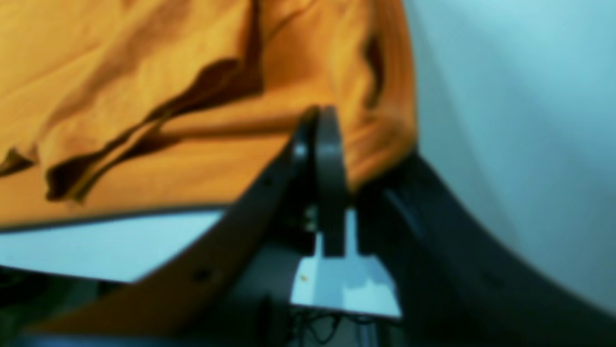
the depth at point (153, 82)? Answer: 0.161 m.
Distance of point (256, 159) from the lens? Answer: 0.144 m.
Along the viewing direction, how far away is point (337, 197)? Answer: 0.090 m.
